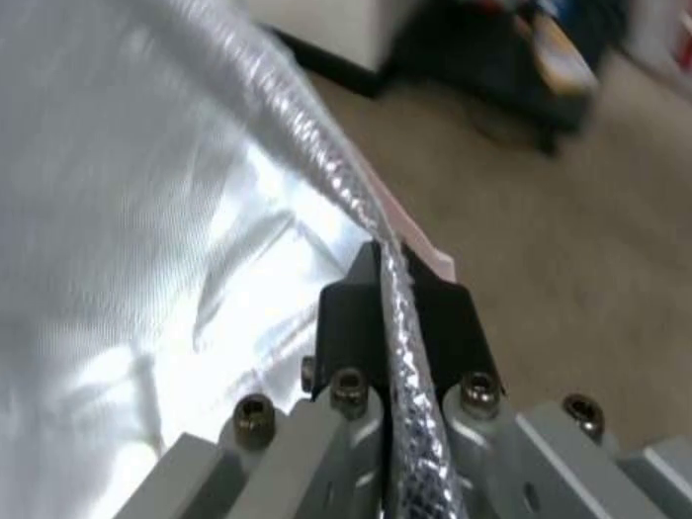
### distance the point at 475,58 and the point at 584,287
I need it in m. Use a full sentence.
As the crow flies, the point at 475,58 to the point at 584,287 is 0.430 m.

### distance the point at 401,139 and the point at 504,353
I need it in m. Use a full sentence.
As the crow flies, the point at 401,139 to the point at 504,353 is 0.407 m.

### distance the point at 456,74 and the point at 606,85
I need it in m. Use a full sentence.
As the crow flies, the point at 456,74 to the point at 606,85 is 0.387 m.

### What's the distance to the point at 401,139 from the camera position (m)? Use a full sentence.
From the viewpoint of this photo, the point at 401,139 is 0.971 m away.

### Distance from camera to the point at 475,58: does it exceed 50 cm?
Yes.

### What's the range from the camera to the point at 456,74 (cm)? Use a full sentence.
The point at 456,74 is at a depth of 97.3 cm.

